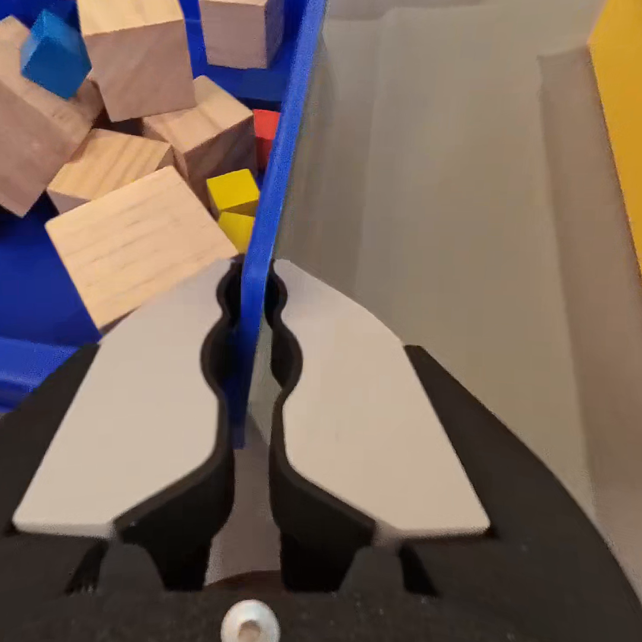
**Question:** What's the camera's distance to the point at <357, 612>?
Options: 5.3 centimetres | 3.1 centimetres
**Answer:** 5.3 centimetres

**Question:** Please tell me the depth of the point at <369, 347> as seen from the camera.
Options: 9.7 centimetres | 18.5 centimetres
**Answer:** 9.7 centimetres

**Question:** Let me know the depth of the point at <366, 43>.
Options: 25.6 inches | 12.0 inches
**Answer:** 12.0 inches

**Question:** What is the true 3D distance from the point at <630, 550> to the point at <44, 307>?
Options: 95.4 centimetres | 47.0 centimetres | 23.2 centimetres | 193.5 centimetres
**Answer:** 23.2 centimetres

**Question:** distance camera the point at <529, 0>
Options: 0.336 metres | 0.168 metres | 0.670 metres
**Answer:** 0.336 metres

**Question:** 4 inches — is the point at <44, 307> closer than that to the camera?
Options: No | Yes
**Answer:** No

